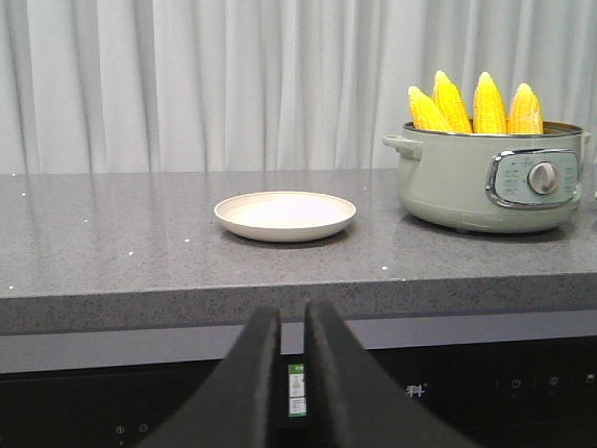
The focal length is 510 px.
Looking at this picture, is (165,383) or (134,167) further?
(134,167)

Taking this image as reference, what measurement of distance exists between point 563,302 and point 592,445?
0.717 feet

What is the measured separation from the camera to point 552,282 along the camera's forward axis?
1.901 ft

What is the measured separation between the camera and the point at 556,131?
30.04 inches

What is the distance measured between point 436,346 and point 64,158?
0.88m

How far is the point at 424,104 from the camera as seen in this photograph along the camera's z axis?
2.564ft

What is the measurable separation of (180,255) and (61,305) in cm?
14.6

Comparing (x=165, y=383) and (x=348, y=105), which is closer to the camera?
(x=165, y=383)

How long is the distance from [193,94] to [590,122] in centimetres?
91.3

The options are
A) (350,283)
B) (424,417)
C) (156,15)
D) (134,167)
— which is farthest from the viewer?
(134,167)

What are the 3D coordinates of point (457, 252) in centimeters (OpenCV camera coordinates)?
(19.4, 3.5, 63.8)

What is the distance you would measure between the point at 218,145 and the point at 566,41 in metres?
0.81

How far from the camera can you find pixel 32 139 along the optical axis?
109.9 centimetres

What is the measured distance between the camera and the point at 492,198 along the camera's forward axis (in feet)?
2.13

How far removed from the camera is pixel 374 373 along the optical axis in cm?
8.7

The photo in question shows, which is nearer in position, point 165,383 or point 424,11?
point 165,383

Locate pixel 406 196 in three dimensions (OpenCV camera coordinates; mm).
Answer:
(155, -40, 745)

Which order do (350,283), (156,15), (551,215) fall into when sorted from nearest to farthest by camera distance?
(350,283) → (551,215) → (156,15)

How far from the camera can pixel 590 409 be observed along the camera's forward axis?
25.67 inches

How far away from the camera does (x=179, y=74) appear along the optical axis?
3.537 ft

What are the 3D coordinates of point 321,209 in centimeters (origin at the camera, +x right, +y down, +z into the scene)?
(3.5, -2.1, 77.8)

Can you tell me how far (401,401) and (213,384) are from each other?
1.17 inches

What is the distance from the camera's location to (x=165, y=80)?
42.37 inches
